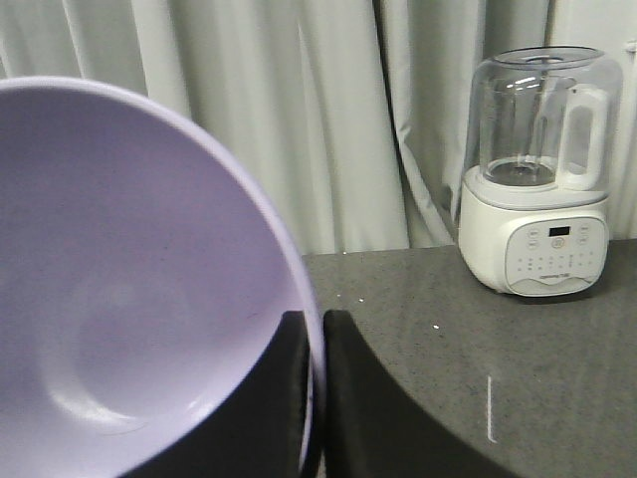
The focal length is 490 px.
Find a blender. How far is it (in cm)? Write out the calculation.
Location: (537, 198)
Edges: (527, 295), (547, 47)
Size in the image = sqrt((547 - 527)^2 + (295 - 47)^2) = 249 px
Physical size: about 39.8 cm
Distance from the camera = focal length * physical size / size in the image = 490 * 39.8 / 249 = 78.3 cm
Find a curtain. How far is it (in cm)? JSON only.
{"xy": [299, 119], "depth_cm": 87.7}
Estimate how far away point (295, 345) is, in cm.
9.7
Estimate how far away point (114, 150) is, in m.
0.146
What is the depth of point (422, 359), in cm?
67.9
